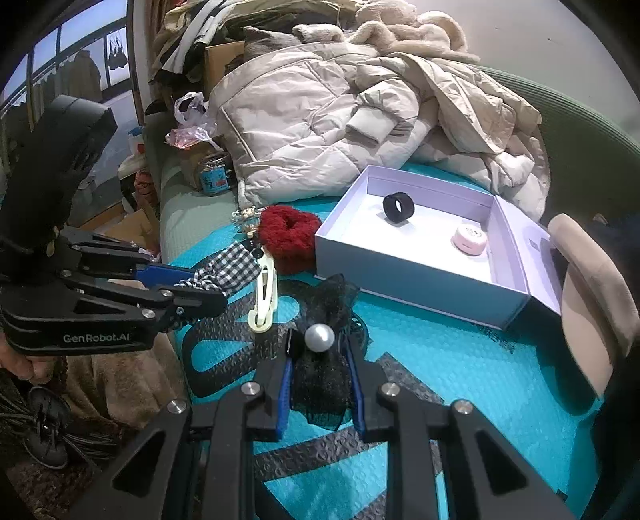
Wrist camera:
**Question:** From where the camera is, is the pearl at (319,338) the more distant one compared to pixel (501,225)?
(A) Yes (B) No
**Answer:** B

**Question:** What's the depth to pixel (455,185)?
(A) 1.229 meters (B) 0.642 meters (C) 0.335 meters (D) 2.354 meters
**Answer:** C

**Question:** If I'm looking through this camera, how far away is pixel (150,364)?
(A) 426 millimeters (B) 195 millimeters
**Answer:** B

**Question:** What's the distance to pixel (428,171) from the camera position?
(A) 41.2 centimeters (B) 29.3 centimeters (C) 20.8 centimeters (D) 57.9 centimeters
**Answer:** A

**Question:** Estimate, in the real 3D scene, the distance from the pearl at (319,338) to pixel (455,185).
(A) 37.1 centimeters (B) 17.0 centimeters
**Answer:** A

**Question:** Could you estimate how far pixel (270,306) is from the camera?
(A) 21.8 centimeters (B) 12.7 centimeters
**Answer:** A

